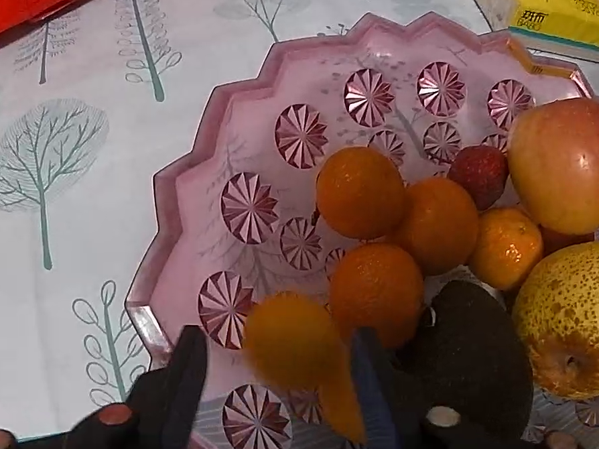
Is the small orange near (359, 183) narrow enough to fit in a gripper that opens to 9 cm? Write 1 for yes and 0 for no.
1
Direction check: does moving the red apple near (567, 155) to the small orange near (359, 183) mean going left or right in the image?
left
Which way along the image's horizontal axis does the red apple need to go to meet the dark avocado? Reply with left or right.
left
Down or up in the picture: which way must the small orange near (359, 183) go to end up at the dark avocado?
down
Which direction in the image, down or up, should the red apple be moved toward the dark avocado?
down
